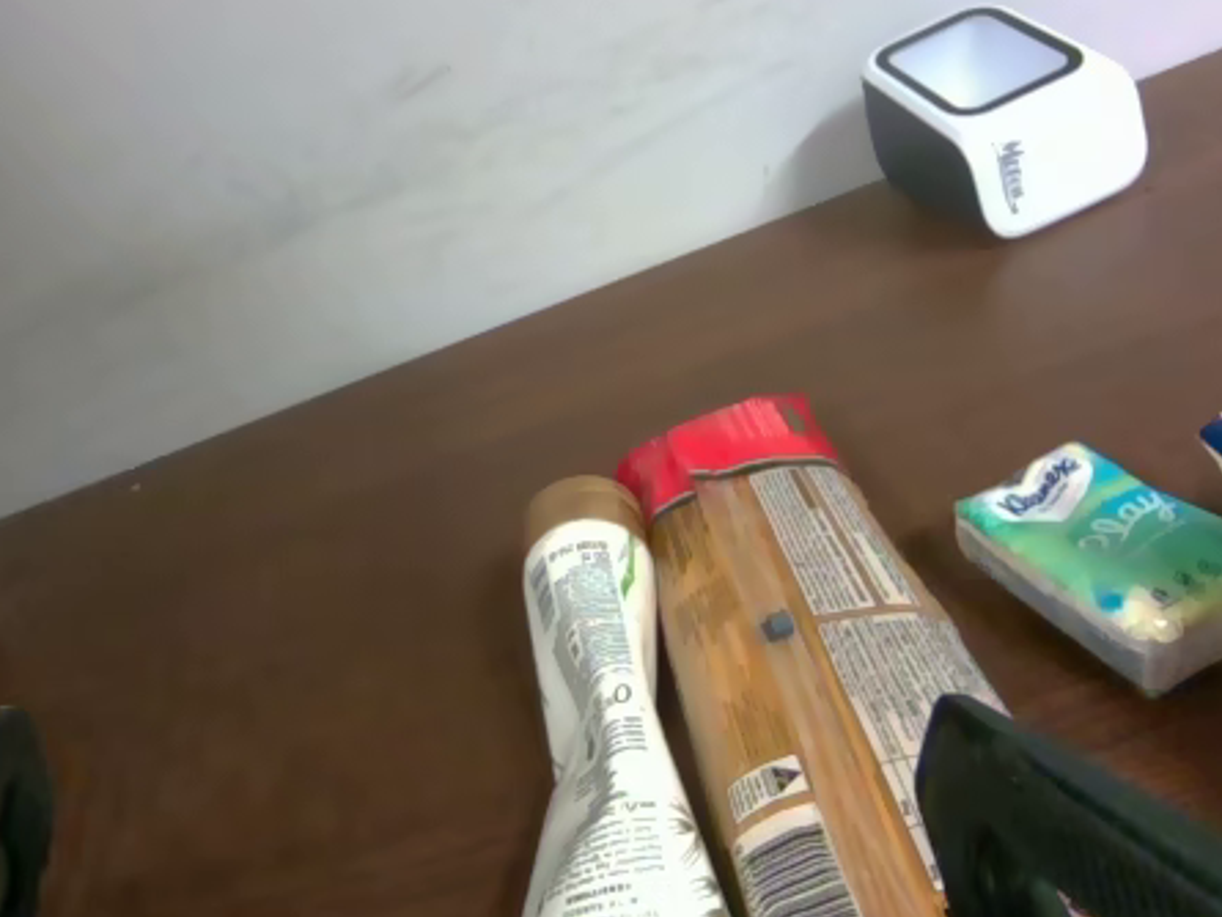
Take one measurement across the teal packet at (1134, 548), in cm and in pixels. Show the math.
Actual size ≈ 5.0 cm
Edge pixels: (1071, 633), (1173, 497)
Size in pixels = sqrt((1173 - 1071)^2 + (633 - 497)^2) = 170 px
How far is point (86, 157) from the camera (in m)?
0.58
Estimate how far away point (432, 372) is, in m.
0.62
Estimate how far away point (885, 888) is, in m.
0.20
